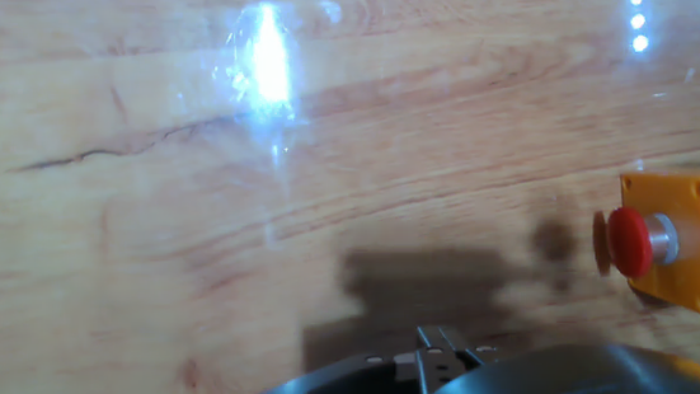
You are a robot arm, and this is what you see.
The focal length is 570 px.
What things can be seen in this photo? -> A wooden surface, an orange-yellow box with a red push button, and part of a dark gripper are in view.
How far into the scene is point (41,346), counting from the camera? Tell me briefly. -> I'd estimate 33.5 cm.
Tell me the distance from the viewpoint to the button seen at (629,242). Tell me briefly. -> The depth is 31.8 cm.
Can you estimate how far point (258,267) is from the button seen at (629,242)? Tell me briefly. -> Estimated: 21.0 cm.
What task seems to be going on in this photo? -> No task is clearly under way, as the gripper is not seen holding or touching anything.
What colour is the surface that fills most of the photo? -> It is a light brown wood colour.
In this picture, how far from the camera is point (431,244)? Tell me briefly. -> I'd say 35.0 cm.
